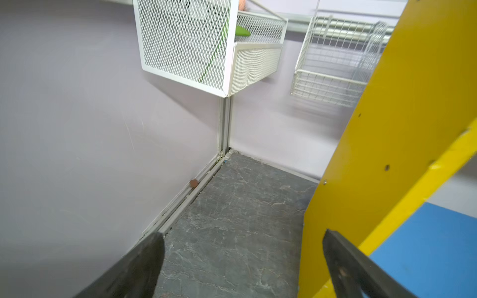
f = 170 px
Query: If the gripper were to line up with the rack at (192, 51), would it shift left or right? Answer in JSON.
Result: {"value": "left"}
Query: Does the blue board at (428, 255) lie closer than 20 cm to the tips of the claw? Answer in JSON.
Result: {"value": false}
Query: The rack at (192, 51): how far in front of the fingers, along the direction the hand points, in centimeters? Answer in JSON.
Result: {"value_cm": 16.7}
